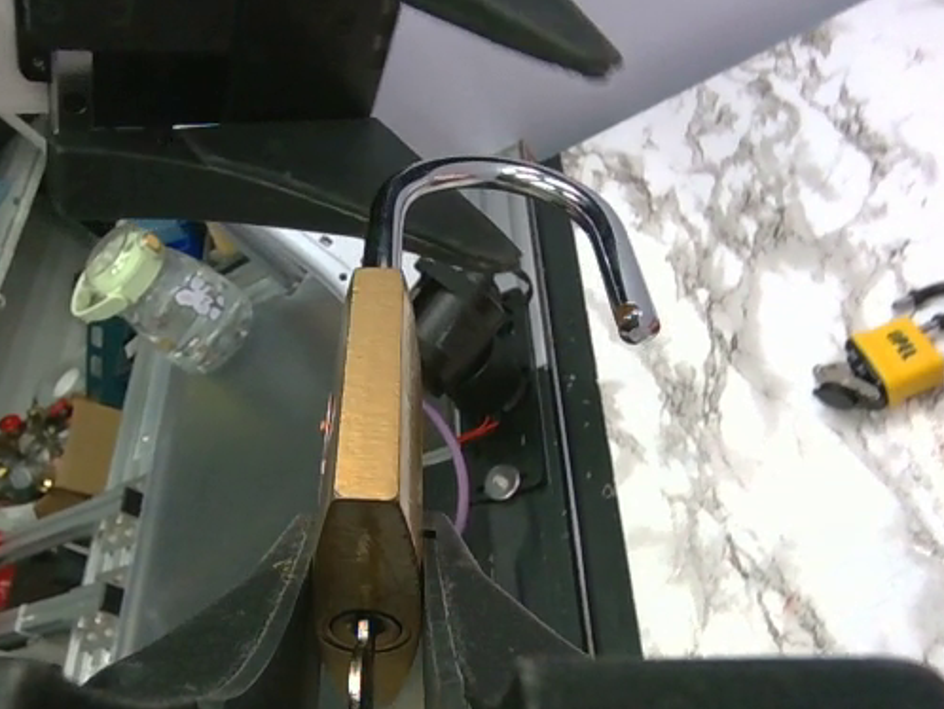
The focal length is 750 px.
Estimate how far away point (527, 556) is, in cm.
54.7
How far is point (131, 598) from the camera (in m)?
0.80
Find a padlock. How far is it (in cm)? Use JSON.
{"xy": [895, 363], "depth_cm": 43.1}
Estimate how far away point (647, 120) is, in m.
0.68
